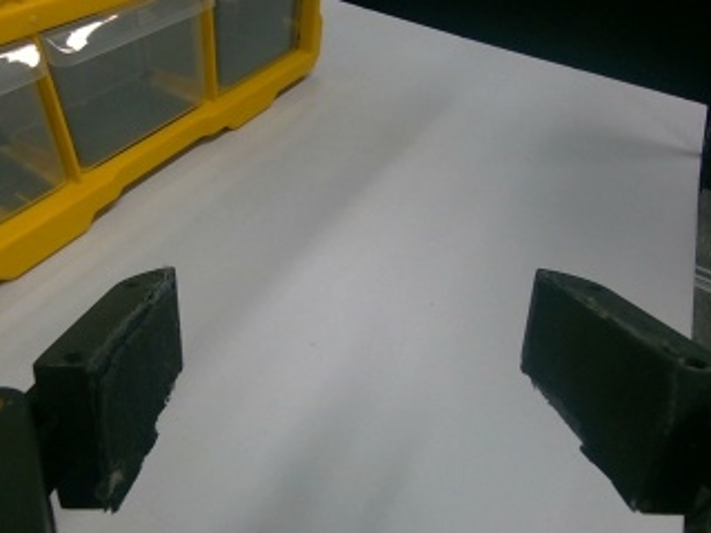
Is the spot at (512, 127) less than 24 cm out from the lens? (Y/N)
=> N
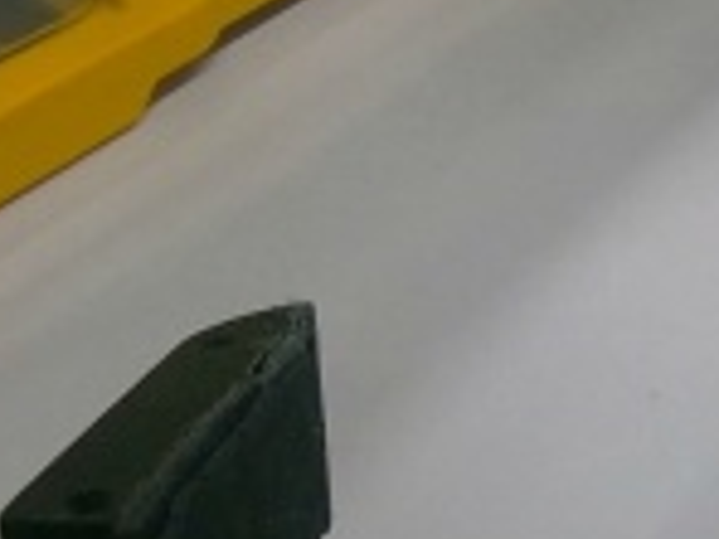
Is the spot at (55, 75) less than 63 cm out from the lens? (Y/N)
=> Y
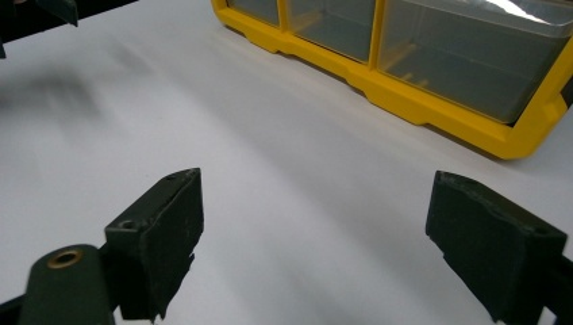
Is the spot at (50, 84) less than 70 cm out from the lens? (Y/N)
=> Y
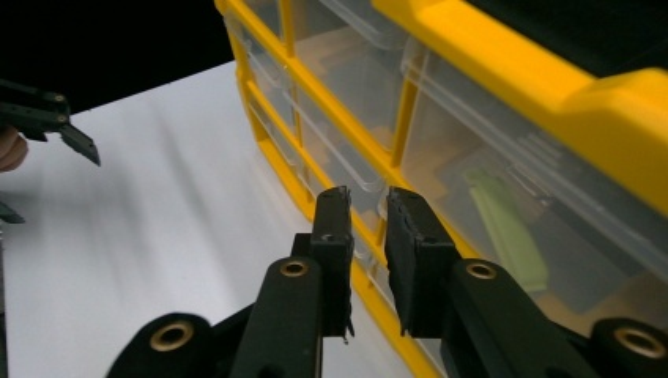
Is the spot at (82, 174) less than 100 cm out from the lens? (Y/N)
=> Y
